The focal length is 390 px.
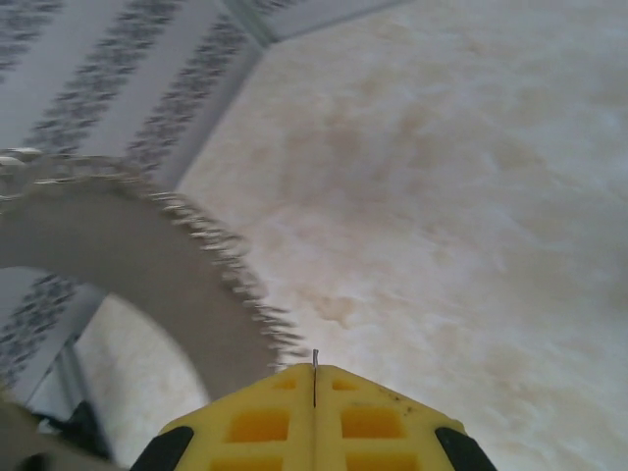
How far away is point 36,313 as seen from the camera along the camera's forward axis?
2.271ft

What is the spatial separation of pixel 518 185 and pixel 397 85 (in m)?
0.22

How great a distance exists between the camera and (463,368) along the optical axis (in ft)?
0.86

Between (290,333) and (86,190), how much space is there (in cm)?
25.8

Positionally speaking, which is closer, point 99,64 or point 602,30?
point 602,30

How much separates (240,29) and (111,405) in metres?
0.75

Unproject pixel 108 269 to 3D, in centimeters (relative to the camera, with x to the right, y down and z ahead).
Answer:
(-8.8, 1.3, 16.4)

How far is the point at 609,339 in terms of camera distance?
0.22 meters

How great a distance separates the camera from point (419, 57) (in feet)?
1.51

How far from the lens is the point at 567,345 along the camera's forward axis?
0.23 meters

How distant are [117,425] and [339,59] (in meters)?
0.60

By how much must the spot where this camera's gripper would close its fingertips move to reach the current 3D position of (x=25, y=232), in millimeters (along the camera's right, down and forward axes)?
(-111, -38, 53)

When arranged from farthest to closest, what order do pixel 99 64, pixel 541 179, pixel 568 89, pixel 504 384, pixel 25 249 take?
pixel 99 64, pixel 568 89, pixel 541 179, pixel 504 384, pixel 25 249

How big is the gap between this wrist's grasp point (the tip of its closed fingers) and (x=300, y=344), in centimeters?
27.6

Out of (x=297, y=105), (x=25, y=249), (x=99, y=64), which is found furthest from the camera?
(x=99, y=64)

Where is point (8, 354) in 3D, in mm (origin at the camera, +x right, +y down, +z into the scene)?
(-544, 205, 679)

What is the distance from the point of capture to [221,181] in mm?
644

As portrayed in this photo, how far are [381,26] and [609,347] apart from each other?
50.9cm

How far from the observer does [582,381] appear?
21.7cm

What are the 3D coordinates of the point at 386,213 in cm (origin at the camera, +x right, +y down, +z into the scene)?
(7.0, -2.5, 37.5)

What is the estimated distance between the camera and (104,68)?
68.0 centimetres

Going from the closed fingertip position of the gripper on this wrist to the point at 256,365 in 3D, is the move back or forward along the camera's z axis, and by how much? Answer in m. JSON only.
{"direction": "forward", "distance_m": 0.091}

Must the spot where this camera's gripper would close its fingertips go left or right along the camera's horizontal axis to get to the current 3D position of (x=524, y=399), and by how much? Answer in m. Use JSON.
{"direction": "right", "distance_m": 0.126}

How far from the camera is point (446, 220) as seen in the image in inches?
12.88

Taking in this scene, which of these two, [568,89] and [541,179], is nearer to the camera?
[541,179]

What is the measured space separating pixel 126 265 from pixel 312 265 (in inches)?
9.95

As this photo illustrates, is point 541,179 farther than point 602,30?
No
